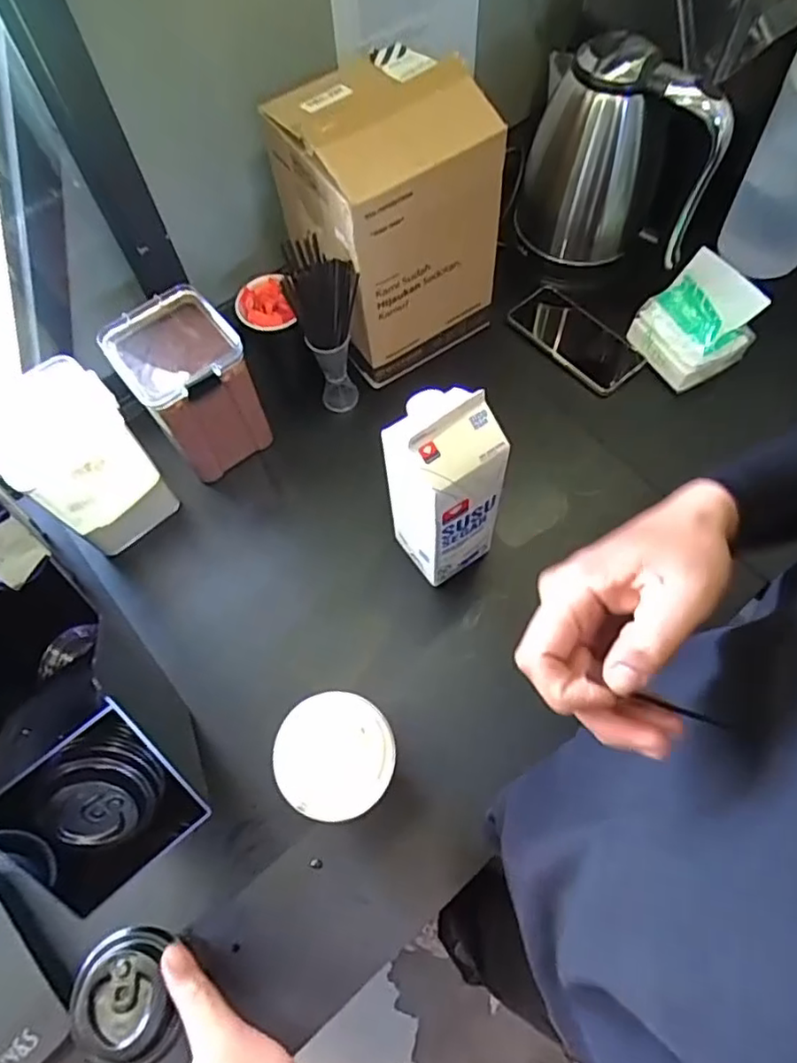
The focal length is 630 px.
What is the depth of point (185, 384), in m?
0.59
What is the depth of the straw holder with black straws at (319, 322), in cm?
65.1
